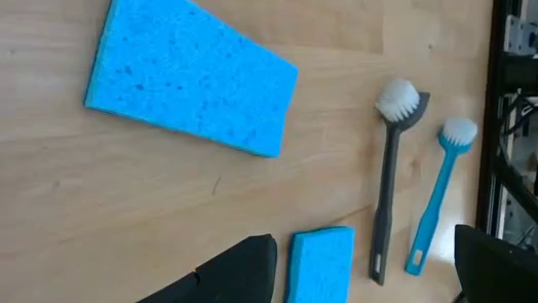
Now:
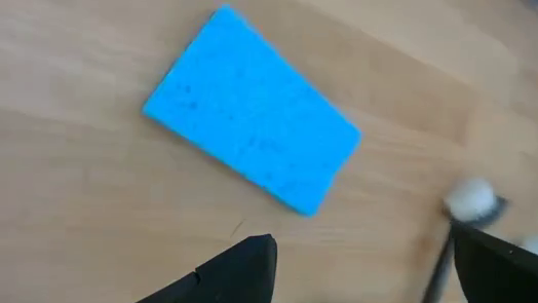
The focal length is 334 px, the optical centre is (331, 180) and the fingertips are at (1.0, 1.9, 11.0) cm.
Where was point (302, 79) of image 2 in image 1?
[229, 29]
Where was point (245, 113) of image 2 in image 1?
[191, 79]
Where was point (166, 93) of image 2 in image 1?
[107, 81]
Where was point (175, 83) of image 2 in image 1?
[112, 68]
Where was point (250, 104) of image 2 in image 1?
[191, 69]
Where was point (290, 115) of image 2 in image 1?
[231, 69]
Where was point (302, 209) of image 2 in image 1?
[268, 153]
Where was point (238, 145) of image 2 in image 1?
[195, 112]
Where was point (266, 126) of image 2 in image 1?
[213, 86]
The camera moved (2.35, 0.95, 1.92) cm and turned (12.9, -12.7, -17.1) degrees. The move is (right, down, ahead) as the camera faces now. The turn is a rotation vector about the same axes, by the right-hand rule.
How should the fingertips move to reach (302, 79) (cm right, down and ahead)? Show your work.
Same point in image 1: (229, 29)
Lens distortion: small
Corrected for the turn = (229, 29) rotated by (-12.9, 12.7, 17.1) degrees = (343, 104)
Shift in x = 343 - 302 = 41 px
Pixels from centre = 343 - 331 = 12 px
Depth = (focal length * move right - pixels from centre * move ahead) / shift = (334 * 2.35 - 12 * 1.92) / 41 = (784.9 - 23.04) / 41 = 761.86 / 41 = 18.6 cm
Right of the camera = (x - centre x) * depth / focal length = (302 - 331) * 18.6 / 334 = -1.6 cm
Down from the camera = (y - centre y) * depth / focal length = (79 - 180) * 18.6 / 334 = -5.6 cm
Offset = (right, down, depth) - fingertips = (-1.6, -5.6, 18.6) - (1.0, 1.9, 11.0) = (-2.6, -7.5, 7.6) cm
Between the fingers? no
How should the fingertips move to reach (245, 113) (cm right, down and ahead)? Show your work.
Same point in image 1: (191, 79)
Lens distortion: small
Corrected for the turn = (191, 79) rotated by (-12.9, 12.7, 17.1) degrees = (297, 137)
Shift in x = 297 - 245 = 52 px
Pixels from centre = 297 - 331 = -34 px
Depth = (focal length * move right - pixels from centre * move ahead) / shift = (334 * 2.35 - (-34) * 1.92) / 52 = (784.9 - (-65.28)) / 52 = 850.18 / 52 = 16.3 cm
Right of the camera = (x - centre x) * depth / focal length = (245 - 331) * 16.3 / 334 = -4.2 cm
Down from the camera = (y - centre y) * depth / focal length = (113 - 180) * 16.3 / 334 = -3.3 cm
Offset = (right, down, depth) - fingertips = (-4.2, -3.3, 16.3) - (1.0, 1.9, 11.0) = (-5.2, -5.2, 5.3) cm
Between the fingers? no
